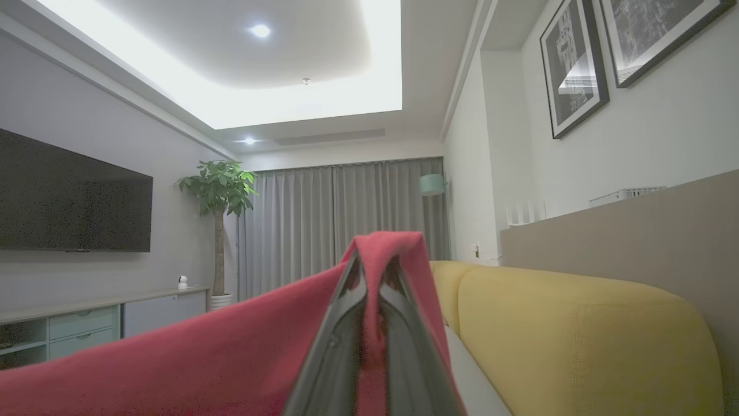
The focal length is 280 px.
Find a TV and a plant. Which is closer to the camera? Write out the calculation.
TV: pixel (69, 202), depth ≈ 191.5 cm
Plant: pixel (220, 196), depth ≈ 328.9 cm
Compare the depths: 191.5 < 328.9
Answer: TV
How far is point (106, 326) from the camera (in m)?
1.897
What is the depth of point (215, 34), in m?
2.235
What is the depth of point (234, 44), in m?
2.350
